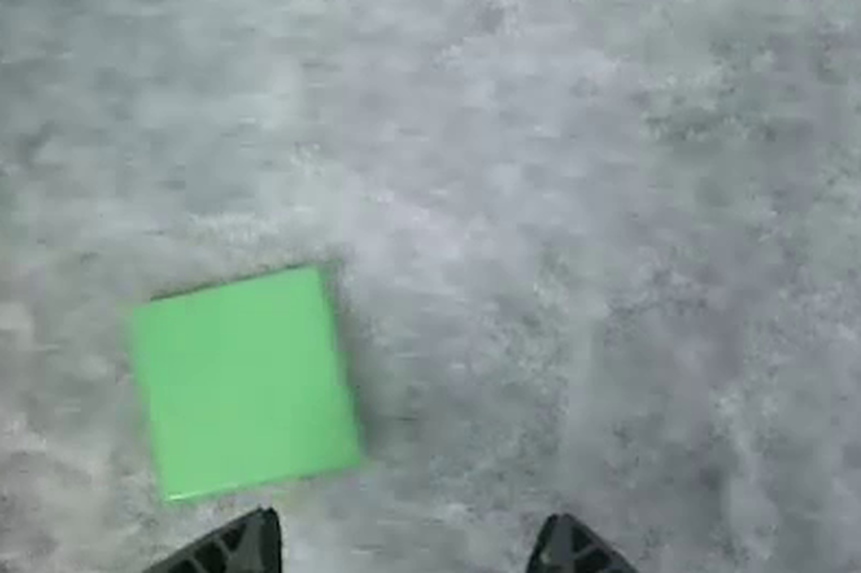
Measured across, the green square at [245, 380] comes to 3.8cm.
